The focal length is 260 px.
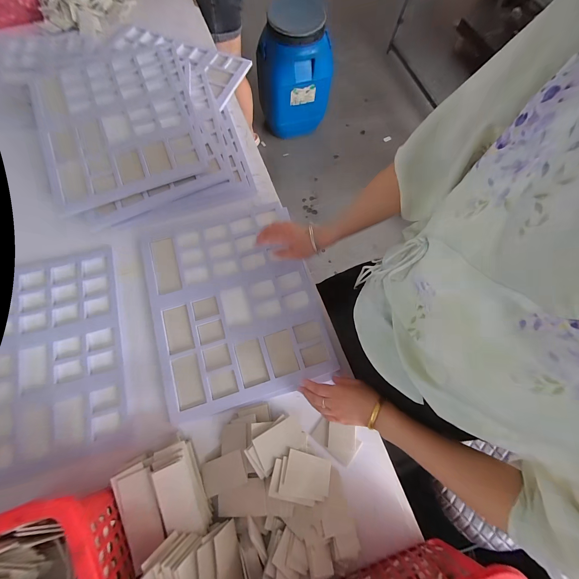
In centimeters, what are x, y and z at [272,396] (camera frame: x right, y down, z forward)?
(-3.4, 21.7, 51.7)

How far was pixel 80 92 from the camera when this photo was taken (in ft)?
2.168

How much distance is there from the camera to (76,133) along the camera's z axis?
2.043ft

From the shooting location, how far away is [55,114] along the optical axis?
63.4 cm

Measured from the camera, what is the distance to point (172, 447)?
1.485 ft

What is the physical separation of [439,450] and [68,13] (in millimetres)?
1482

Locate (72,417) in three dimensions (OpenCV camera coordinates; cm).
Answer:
(-42.4, 25.1, 49.8)

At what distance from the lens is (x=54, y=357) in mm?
527

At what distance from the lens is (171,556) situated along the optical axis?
14.80 inches

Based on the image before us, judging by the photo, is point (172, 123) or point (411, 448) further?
point (172, 123)

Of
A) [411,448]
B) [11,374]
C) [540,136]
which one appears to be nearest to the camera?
[540,136]

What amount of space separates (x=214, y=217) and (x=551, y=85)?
0.615 meters

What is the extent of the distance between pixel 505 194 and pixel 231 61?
36.78 inches

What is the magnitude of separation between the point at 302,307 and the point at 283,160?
1340 mm

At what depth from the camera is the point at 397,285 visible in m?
0.327

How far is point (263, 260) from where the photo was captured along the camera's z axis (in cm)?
60.3

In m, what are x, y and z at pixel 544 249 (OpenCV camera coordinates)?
(0.175, -0.027, 0.175)

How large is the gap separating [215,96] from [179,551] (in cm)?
103.0

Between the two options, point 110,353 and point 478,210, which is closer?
point 478,210

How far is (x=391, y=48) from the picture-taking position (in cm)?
183.8

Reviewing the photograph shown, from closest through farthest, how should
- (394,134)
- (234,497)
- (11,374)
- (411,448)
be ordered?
(411,448) < (234,497) < (11,374) < (394,134)

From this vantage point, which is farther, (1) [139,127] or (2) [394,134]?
(2) [394,134]

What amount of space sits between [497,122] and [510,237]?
97mm
